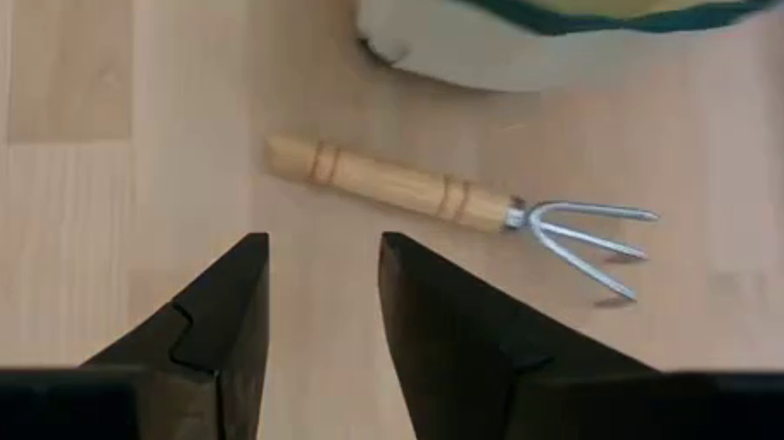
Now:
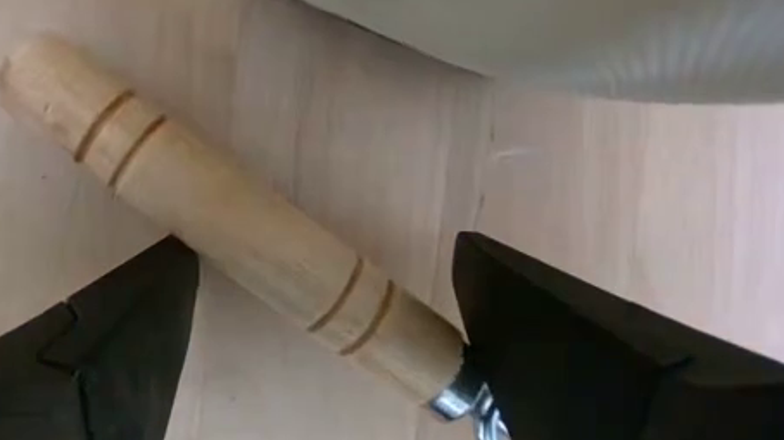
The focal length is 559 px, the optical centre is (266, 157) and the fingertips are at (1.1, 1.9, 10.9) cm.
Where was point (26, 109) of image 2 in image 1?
[282, 160]
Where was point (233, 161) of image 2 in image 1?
[374, 160]
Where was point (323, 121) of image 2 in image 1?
[413, 129]
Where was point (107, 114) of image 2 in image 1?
[319, 153]
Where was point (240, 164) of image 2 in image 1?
[378, 161]
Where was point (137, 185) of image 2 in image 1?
[337, 179]
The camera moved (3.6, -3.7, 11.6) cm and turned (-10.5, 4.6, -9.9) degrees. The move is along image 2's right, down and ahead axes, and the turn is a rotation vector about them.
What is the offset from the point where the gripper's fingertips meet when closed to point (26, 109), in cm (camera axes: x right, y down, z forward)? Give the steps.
Match in image 1: (282, 160)
Lens distortion: small
Without the rotation = (282, 160) rotated by (10.5, -4.6, 9.9) degrees = (245, 56)
Shift in x = 245 − 26 = 219 px
Pixels from centre = 245 − 266 = -21 px
Depth = (focal length × move right − pixels from centre × move ahead) ÷ shift = (559 × 3.6 − (-21) × 11.6) ÷ 219 = (2012.4 − (-243.6)) ÷ 219 = 2256 ÷ 219 = 10.3 cm
Right of the camera = (x − centre x) × depth ÷ focal length = (26 − 266) × 10.3 ÷ 559 = -4.4 cm
Down from the camera = (y − centre y) × depth ÷ focal length = (109 − 157) × 10.3 ÷ 559 = -0.9 cm
Offset = (right, down, depth) − fingertips = (-4.4, -0.9, 10.3) − (1.1, 1.9, 10.9) = (-5.5, -2.8, -0.6) cm
Would the fingertips close on that exact spot? no
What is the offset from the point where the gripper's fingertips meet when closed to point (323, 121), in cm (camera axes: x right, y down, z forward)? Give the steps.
Match in image 1: (413, 129)
Lens distortion: small
Without the rotation = (413, 129) rotated by (10.5, -4.6, 9.9) degrees = (380, 48)
Shift in y = 48 − 121 = -73 px
Pixels from centre = 48 − 157 = -109 px
Depth = (focal length × move down − pixels from centre × move ahead) ÷ shift = (559 × (-3.7) − (-109) × 11.6) ÷ (-73) = (-2068.3 − (-1264.4)) ÷ (-73) = -803.9 ÷ (-73) = 11.0 cm
Right of the camera = (x − centre x) × depth ÷ focal length = (323 − 266) × 11.0 ÷ 559 = 1.1 cm
Down from the camera = (y − centre y) × depth ÷ focal length = (121 − 157) × 11.0 ÷ 559 = -0.7 cm
Offset = (right, down, depth) − fingertips = (1.1, -0.7, 11.0) − (1.1, 1.9, 10.9) = (0.0, -2.6, 0.1) cm
Would the fingertips close on that exact spot? no
